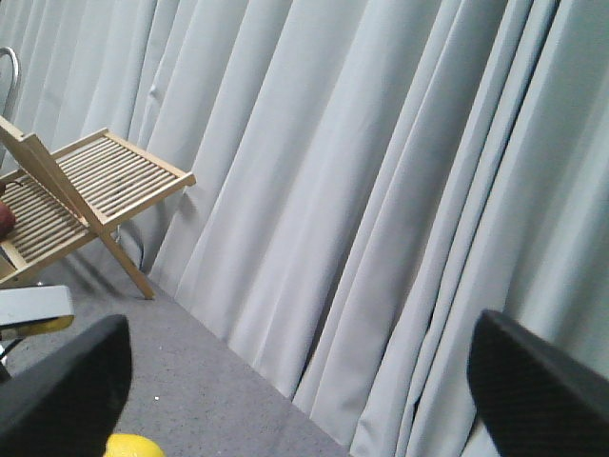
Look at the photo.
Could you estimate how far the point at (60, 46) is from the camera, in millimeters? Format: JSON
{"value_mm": 1564}
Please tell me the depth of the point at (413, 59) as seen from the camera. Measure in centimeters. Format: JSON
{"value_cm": 75.1}
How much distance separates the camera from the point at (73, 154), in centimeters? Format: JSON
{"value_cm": 120.2}
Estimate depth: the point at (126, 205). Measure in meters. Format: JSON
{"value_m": 0.931}
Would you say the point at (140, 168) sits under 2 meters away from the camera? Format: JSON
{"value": true}
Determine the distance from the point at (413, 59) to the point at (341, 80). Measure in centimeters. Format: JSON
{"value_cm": 14.3}
